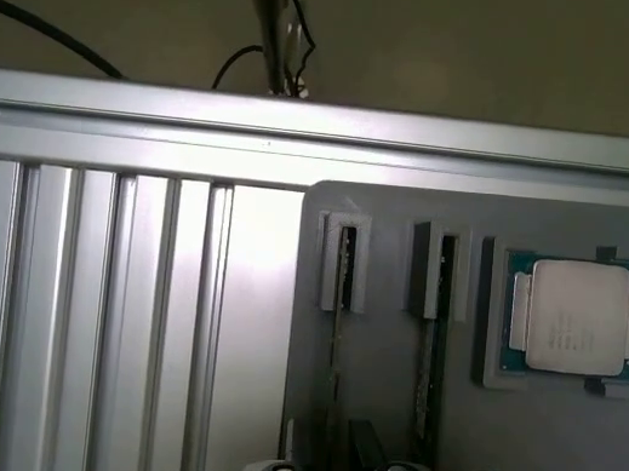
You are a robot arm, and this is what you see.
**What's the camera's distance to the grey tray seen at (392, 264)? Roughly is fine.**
0.19m

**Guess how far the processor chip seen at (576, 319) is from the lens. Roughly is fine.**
0.18m

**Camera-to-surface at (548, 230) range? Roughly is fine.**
0.19m

